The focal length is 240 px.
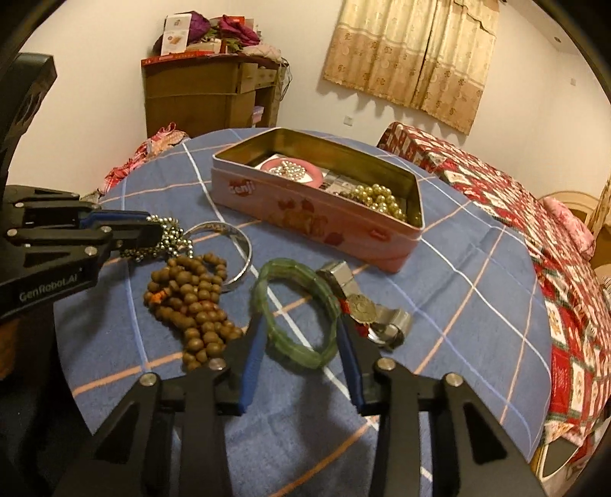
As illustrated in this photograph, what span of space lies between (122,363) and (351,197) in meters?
0.249

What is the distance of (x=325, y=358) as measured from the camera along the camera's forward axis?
12.1 cm

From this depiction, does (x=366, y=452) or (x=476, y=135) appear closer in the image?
(x=366, y=452)

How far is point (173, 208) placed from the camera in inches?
7.83

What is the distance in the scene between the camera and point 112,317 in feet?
0.359

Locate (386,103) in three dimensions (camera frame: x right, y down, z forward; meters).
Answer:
(0.822, -1.469, 1.714)

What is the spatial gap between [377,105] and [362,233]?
7.329 ft

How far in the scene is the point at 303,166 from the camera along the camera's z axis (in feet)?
0.972

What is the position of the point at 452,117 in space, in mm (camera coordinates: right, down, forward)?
(1471, -1367, 1559)

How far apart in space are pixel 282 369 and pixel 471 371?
0.145 meters

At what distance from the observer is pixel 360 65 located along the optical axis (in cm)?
145.7

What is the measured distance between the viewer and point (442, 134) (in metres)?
1.779

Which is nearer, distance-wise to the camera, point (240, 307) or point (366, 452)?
point (366, 452)

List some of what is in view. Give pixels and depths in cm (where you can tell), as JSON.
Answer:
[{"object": "green bracelet", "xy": [294, 306]}, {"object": "metal-strapped watch", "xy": [366, 306], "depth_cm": 14.5}]

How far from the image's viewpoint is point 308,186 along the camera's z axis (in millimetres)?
175

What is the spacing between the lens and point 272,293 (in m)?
0.159

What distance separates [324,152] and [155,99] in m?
1.267

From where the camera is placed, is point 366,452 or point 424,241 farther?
point 424,241
